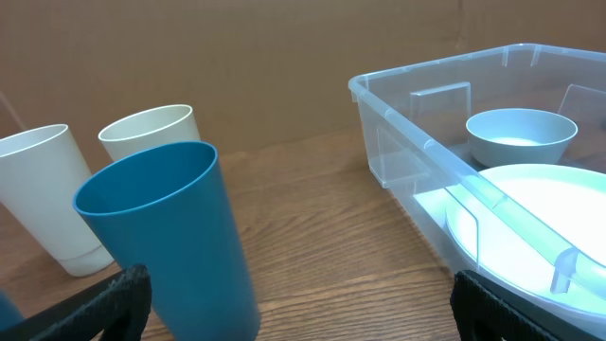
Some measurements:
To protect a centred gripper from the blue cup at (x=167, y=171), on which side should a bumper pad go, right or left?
left

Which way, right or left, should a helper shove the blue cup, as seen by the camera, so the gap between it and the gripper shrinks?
right

